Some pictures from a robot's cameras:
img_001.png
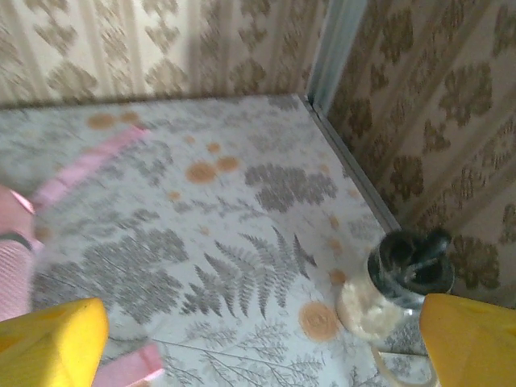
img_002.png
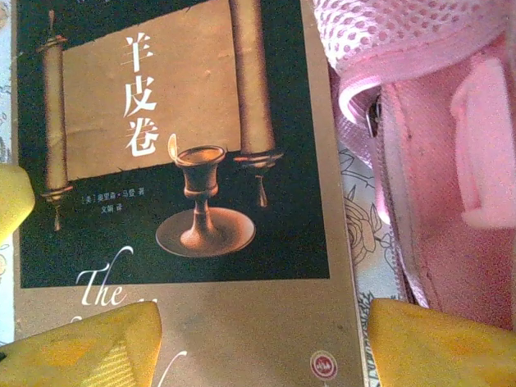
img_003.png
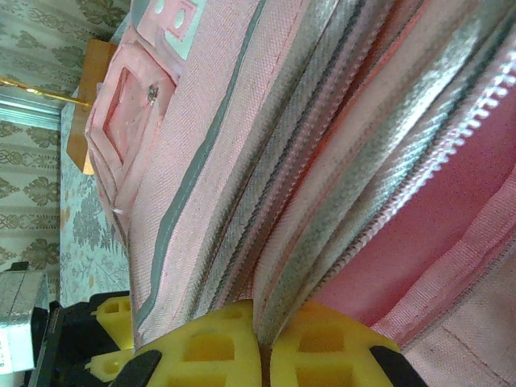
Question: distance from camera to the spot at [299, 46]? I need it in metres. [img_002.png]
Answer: Estimated at 0.105 m.

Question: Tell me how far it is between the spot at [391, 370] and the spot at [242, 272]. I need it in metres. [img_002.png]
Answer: About 0.050 m apart.

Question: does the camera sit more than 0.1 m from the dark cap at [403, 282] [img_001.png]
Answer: Yes.

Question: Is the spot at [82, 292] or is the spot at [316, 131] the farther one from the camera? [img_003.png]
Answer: That's the spot at [82, 292].

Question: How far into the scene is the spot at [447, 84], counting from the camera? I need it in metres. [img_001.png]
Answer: Its depth is about 0.365 m.

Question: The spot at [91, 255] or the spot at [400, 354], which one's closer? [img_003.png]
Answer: Closer: the spot at [400, 354]

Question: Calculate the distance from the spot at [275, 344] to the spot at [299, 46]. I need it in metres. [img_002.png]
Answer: The distance is about 0.097 m.

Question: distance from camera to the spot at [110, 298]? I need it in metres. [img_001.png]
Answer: The depth is 0.306 m.

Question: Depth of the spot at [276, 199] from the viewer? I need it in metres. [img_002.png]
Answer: Maybe 0.104 m.

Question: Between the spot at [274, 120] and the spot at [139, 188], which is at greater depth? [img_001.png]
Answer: The more distant is the spot at [274, 120].

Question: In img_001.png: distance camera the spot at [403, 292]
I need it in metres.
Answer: Around 0.237 m.

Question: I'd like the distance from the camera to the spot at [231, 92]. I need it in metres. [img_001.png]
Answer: I'd estimate 0.579 m.

